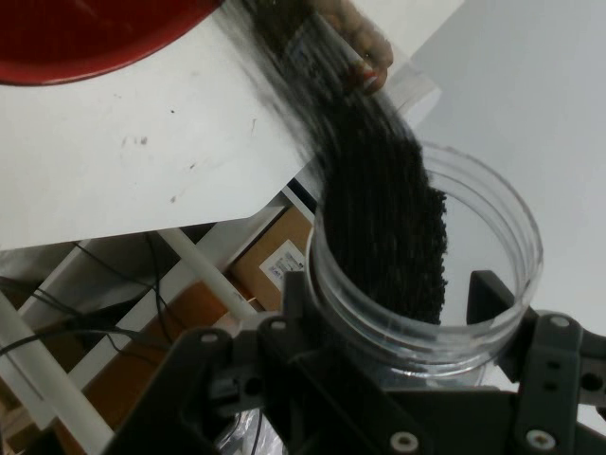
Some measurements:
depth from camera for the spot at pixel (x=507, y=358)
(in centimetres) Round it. It's roughly 16 centimetres from the lens.
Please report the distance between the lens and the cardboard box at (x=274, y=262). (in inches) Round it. It's 54 inches away.
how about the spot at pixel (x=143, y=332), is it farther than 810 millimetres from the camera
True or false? true
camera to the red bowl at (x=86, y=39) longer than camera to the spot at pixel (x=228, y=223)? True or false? false
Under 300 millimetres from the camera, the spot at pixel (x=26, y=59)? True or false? true
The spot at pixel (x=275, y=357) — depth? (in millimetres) Approximately 133 millimetres.
